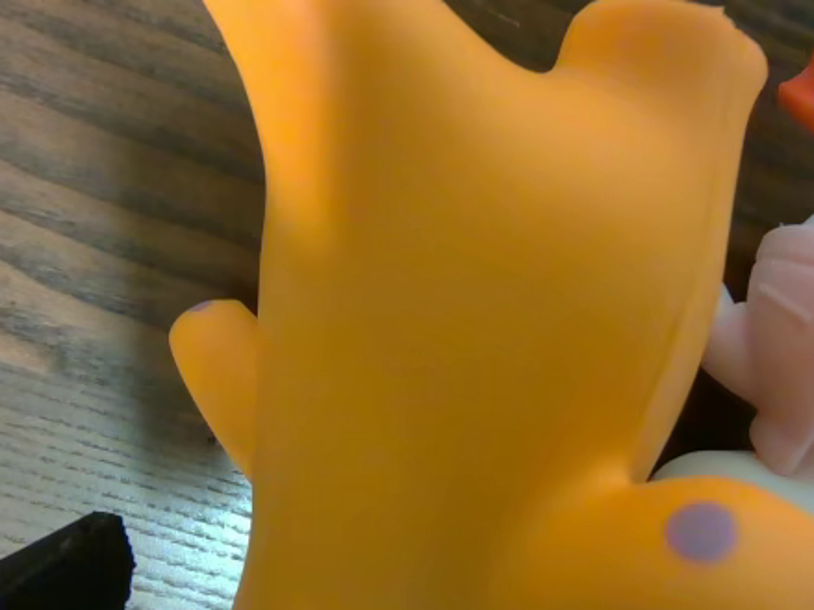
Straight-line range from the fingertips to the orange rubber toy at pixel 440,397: 3.6 cm.
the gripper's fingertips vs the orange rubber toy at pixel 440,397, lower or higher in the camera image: Lower.
